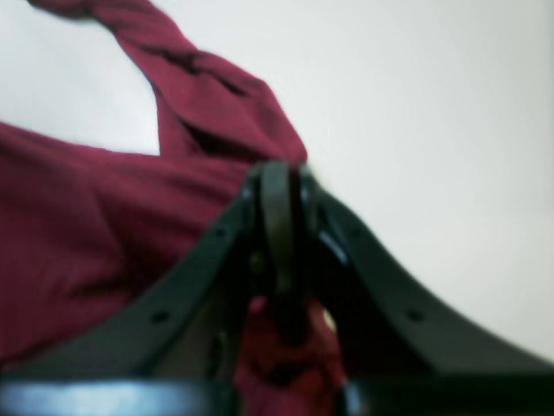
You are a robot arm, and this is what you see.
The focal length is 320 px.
Estimate depth: pixel 475,185. I need it in centimetres. No need to be exact.
roughly 22 centimetres
State how much farther from the camera pixel 410,50 is than pixel 515,323. I need it in centimetres. No need to be exact.
roughly 9 centimetres
Give me the range from the camera to pixel 329,44. I need it in centimetres. No need to be exact.
roughly 28 centimetres
What is the range offset of pixel 358,97 behind pixel 203,300 in centimetres? No need to be exact.
roughly 19 centimetres
